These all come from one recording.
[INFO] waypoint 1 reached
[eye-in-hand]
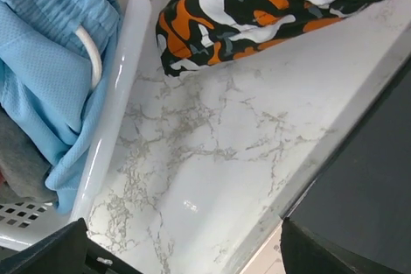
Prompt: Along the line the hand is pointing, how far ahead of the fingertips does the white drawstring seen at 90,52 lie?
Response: About 11.8cm

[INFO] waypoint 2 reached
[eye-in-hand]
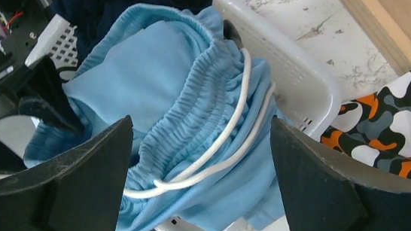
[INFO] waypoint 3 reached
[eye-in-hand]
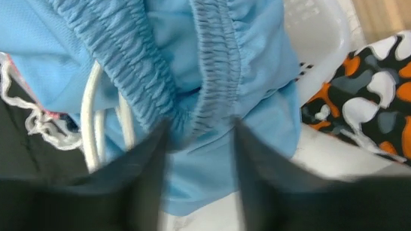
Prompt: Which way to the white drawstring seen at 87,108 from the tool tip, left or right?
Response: Left

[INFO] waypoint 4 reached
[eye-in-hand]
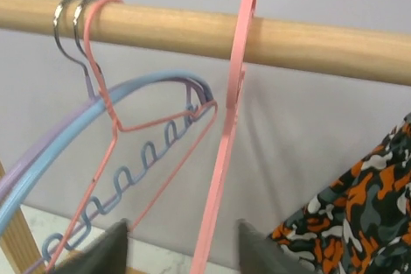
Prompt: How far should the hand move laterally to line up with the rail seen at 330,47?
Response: 8.5cm right

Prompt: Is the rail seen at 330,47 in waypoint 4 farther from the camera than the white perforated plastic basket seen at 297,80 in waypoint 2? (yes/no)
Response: No

